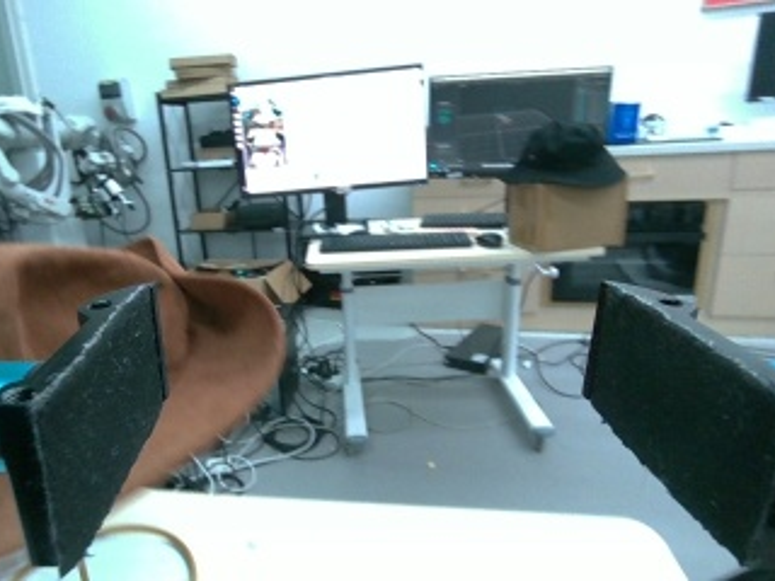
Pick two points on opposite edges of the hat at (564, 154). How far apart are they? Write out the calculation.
Real size ≈ 16.4 cm
Edge pixels: (562, 186), (566, 125)
Size in pixels = √((566 − 562)² + (186 − 125)²) = 61 px
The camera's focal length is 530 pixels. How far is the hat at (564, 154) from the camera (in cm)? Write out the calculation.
Depth = focal length × real size / size in pixels = 530 × 16.4 / 61 = 142.5 cm
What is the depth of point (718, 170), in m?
2.233
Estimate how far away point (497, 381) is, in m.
2.166
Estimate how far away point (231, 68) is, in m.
2.978
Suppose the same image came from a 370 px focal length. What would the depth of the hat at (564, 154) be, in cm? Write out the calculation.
Depth = focal length × real size / size in pixels = 370 × 16.4 / 61 = 99.5 cm
